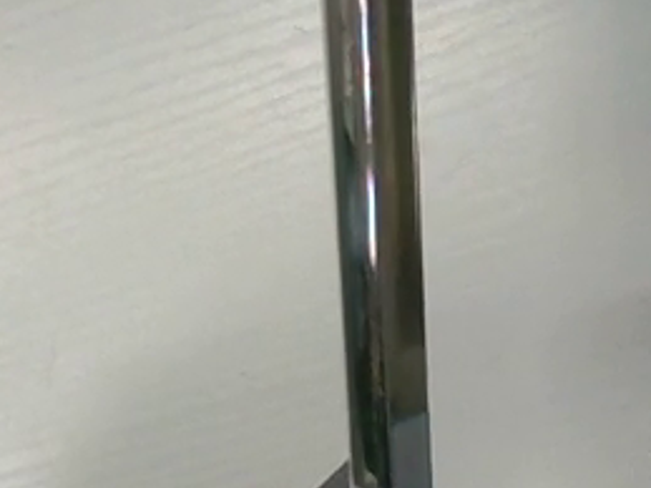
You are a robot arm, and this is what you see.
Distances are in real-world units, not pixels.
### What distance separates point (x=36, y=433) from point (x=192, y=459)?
3.8 cm.

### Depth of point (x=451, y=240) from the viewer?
21.1 cm.

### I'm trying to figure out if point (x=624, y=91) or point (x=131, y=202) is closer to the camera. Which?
Point (x=624, y=91).

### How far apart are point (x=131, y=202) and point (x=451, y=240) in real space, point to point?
6.5 cm.

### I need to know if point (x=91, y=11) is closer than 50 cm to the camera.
Yes.

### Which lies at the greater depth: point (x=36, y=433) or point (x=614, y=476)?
Point (x=36, y=433).

